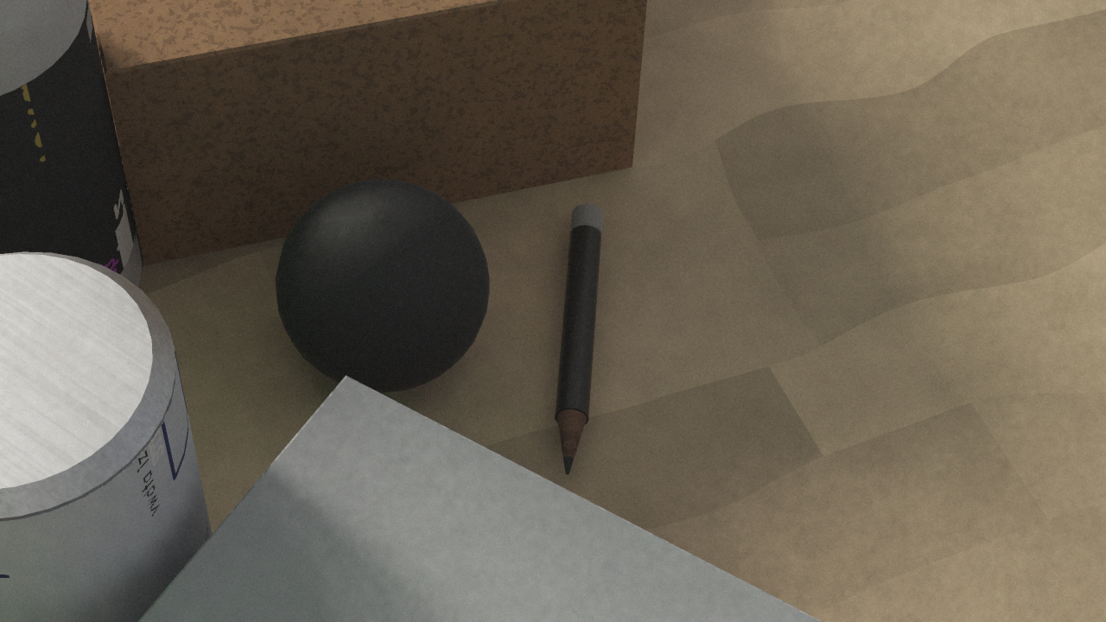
Give me the range from the camera to the pen near (578, 328). Use cm. Answer in JSON.
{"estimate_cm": 53.6}
Pixel (437, 226) is how far from the camera? Use cm. Answer in JSON.
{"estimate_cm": 50.0}
In three-dimensional space, how far apart are the pen near (578, 328) and the ball near (383, 284)? Use cm. Answer in JSON.
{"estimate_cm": 6.8}
How far is pixel (606, 331) from me, looking through this camera? Use cm. Answer in JSON.
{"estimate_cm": 54.7}
How far back from the lens is the ball near (383, 284)? Use cm. Answer in JSON.
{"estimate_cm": 49.0}
